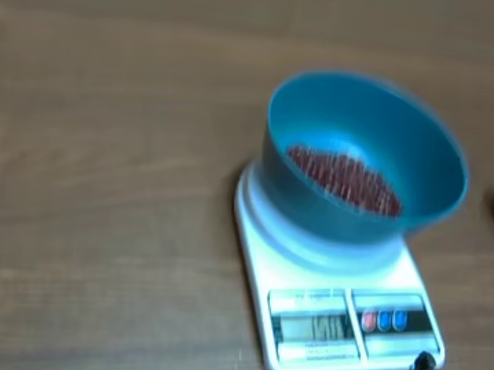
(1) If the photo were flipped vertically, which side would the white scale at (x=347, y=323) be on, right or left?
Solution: right
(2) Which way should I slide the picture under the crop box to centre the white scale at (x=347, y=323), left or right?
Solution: left
